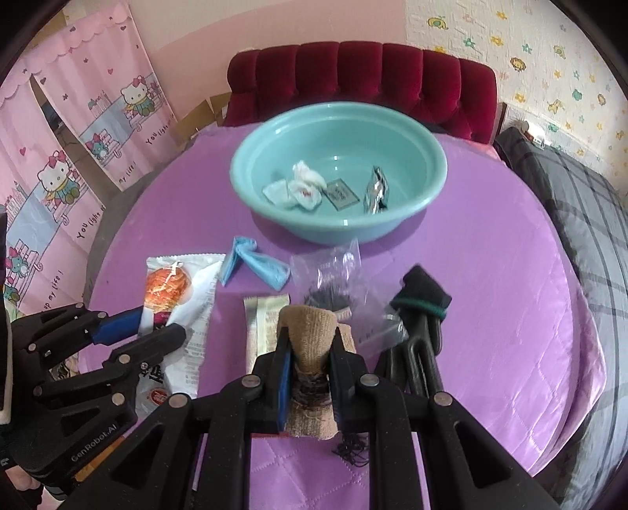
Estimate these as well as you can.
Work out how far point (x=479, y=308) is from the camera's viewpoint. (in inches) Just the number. 9.0
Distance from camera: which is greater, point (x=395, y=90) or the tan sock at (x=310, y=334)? point (x=395, y=90)
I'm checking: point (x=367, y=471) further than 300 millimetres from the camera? no
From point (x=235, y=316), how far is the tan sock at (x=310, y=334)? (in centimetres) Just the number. 20.3
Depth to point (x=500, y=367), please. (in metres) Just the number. 0.191
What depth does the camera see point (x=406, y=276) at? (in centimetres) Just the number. 23.8
